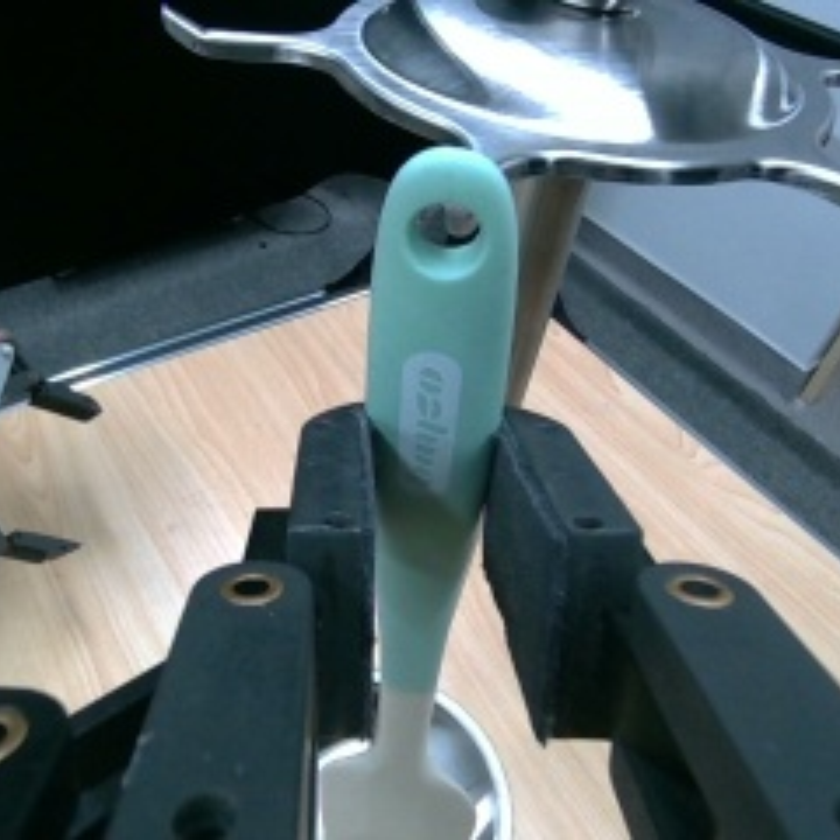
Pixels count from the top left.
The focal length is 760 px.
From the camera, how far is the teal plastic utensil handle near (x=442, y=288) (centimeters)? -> Depth: 8.7 centimeters.
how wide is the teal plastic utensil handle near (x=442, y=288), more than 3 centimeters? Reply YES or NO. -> NO.
